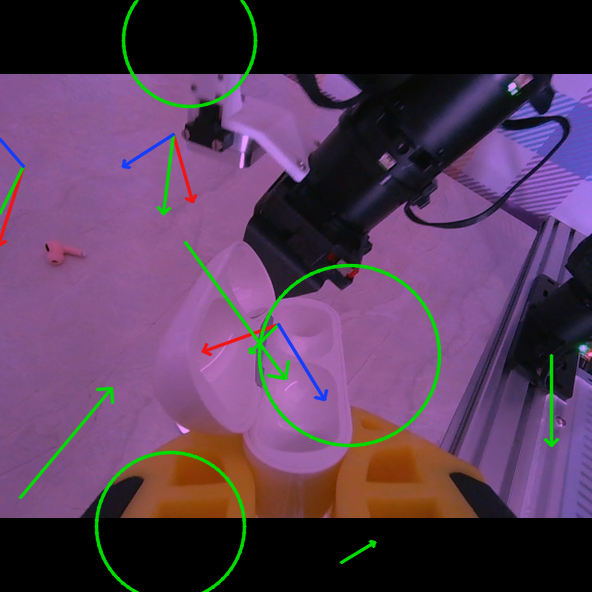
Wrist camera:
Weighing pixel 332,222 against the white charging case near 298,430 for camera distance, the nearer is the white charging case near 298,430.
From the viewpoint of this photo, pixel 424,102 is 156 mm away.
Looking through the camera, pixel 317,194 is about 196 mm away.
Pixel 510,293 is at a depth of 477 mm.
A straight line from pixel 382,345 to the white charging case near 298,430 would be 309 mm long.
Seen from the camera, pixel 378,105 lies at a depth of 167 mm.
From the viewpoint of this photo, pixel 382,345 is 366 mm away.
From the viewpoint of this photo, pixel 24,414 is 247 mm away.
